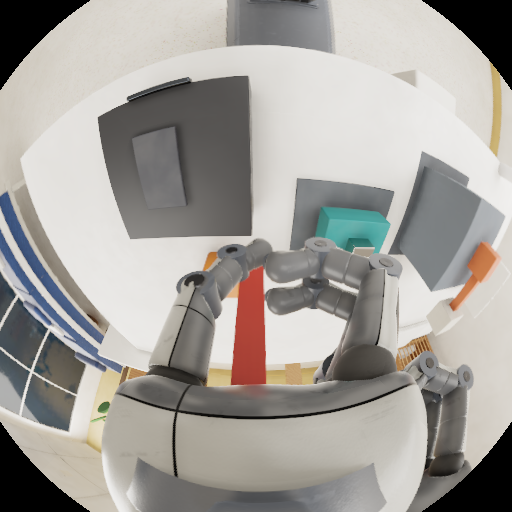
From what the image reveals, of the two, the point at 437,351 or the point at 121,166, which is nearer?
the point at 121,166

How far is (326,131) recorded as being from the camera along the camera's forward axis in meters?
0.219

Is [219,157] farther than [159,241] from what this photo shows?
No

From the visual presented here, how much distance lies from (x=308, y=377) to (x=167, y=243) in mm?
4094

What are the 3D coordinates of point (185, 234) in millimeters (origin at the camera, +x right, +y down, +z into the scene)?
(-99, -30, 244)

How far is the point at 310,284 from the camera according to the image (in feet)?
0.318

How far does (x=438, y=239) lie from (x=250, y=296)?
0.349 meters

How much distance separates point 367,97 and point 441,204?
22.4cm

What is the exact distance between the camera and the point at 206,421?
0.022 meters

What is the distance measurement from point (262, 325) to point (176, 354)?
5.12 inches

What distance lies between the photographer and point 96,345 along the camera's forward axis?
5.732 ft

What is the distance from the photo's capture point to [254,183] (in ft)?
0.914

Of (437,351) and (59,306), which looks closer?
(59,306)

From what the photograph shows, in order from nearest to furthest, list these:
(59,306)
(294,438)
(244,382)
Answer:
(294,438), (244,382), (59,306)

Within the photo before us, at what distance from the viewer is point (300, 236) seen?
0.336 meters

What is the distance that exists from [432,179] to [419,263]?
172 millimetres

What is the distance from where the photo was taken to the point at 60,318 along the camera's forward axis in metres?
1.222

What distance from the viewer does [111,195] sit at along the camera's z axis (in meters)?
0.277

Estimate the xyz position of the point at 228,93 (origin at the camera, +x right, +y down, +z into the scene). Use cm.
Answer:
(-2.8, -16.5, 13.3)

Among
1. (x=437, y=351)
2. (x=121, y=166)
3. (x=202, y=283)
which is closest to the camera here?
(x=202, y=283)

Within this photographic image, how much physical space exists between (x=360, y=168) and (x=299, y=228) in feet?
0.514

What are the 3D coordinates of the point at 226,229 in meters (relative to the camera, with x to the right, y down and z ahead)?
(-0.039, -0.035, 0.239)

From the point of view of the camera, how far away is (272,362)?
0.808 metres
